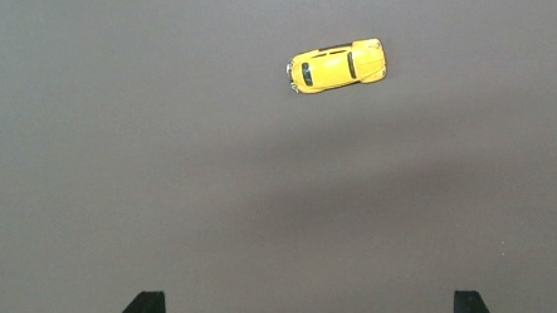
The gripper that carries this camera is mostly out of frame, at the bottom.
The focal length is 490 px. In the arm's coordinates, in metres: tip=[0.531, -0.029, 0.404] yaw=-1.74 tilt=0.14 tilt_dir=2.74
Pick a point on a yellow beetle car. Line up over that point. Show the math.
Yellow beetle car: at (336, 65)
Going straight down, the gripper lands at: (344, 88)
Gap right in the image: about -0.008 m
Gap up in the image: about 0.029 m
Image right, in the arm's axes = (cos(yaw), sin(yaw)) = (cos(-1.74), sin(-1.74)) = (-0.168, -0.986)
Image up, in the arm's axes = (-sin(yaw), cos(yaw)) = (0.986, -0.168)
Move = gap right * image right + gap up * image up = -0.008 * (-0.168, -0.986) + 0.029 * (0.986, -0.168) = (0.030, 0.003) m
New position = tip + move = (0.531, -0.029) + (0.030, 0.003) = (0.561, -0.026) m
Length of the move = sqrt(0.030^2 + 0.003^2) = 0.030 m
Lined up to begin with (within 0.02 m)? 0.030 >= 0.02, so no
